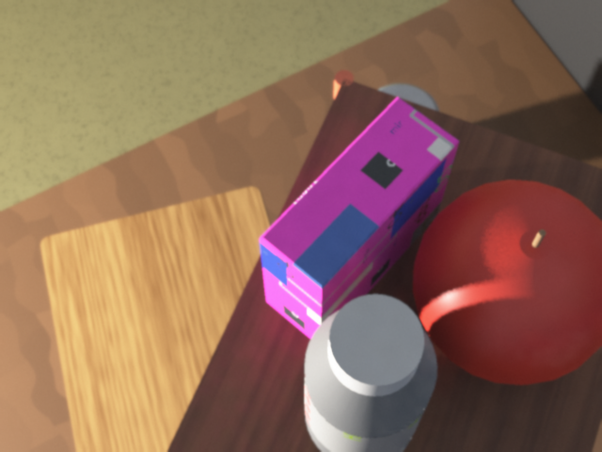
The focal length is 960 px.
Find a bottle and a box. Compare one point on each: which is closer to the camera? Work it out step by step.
Bottle: at (368, 377), depth ~ 29.8 cm
Box: at (356, 217), depth ~ 35.1 cm
Comparison: 29.8 < 35.1
Closer: bottle
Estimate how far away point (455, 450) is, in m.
0.384
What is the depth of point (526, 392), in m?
0.394
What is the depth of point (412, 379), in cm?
31.3
